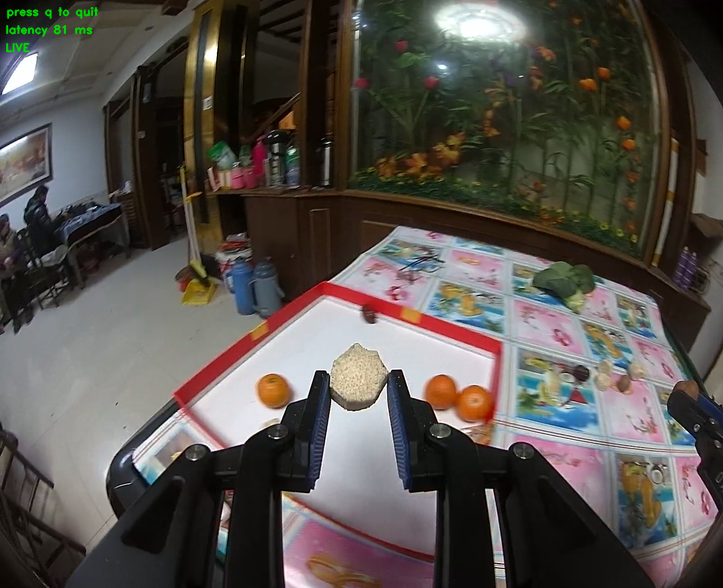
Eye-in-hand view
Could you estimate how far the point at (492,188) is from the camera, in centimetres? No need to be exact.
About 120 centimetres.

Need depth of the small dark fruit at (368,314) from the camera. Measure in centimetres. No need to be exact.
Approximately 36 centimetres.

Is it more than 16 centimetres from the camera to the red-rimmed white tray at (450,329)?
Yes.

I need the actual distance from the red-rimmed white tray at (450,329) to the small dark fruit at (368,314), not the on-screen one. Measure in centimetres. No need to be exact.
11 centimetres

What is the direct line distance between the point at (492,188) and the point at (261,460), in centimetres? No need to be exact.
Roughly 147 centimetres.

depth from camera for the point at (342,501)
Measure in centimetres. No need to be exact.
17 centimetres or so.

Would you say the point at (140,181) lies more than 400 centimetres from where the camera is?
No.

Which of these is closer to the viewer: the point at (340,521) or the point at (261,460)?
Going with the point at (261,460).

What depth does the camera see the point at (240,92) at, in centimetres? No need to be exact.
It's 152 centimetres away.

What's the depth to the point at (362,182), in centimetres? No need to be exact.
143 centimetres.

